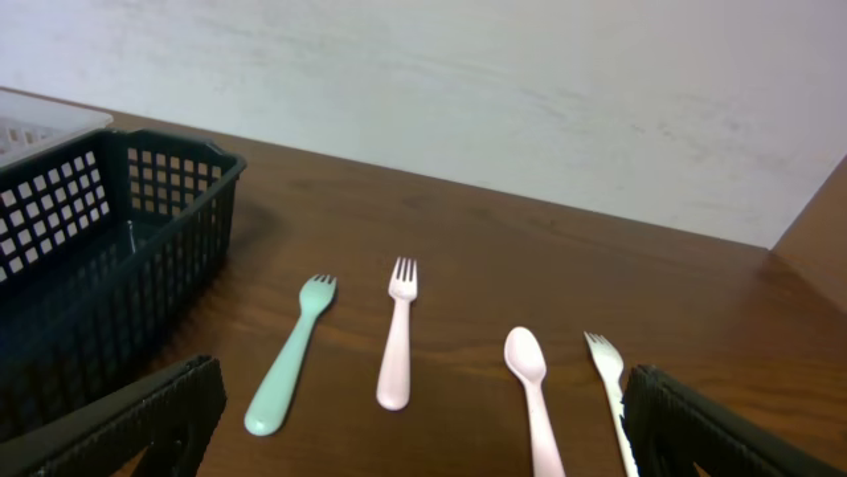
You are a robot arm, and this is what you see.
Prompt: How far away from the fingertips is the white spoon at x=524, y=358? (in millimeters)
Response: The gap is 257 millimeters.

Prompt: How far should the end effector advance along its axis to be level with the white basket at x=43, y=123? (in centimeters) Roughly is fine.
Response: The white basket at x=43, y=123: 29 centimeters.

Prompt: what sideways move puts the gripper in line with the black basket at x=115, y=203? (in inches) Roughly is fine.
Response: 10 inches left, roughly.

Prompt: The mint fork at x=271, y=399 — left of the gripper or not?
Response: yes

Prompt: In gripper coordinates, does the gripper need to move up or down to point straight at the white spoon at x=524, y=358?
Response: Move down.

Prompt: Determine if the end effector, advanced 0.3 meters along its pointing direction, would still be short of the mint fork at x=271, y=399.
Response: no

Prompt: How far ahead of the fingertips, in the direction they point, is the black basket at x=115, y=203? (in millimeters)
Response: 273 millimeters along the approach axis.

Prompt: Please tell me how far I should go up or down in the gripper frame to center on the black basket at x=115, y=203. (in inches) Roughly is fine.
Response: Move the gripper 2 inches down.

